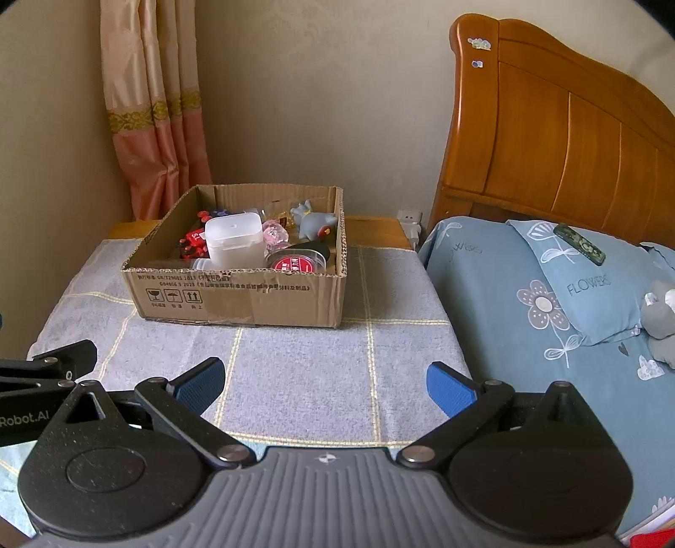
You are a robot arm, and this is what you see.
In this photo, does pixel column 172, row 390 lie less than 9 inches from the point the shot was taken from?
yes
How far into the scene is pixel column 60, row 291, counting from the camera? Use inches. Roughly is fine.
It's roughly 21 inches from the lens.
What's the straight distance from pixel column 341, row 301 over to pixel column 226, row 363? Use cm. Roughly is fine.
Roughly 14 centimetres.
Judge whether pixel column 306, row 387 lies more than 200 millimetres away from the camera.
yes
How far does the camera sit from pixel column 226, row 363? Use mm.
Roughly 314 millimetres from the viewpoint.
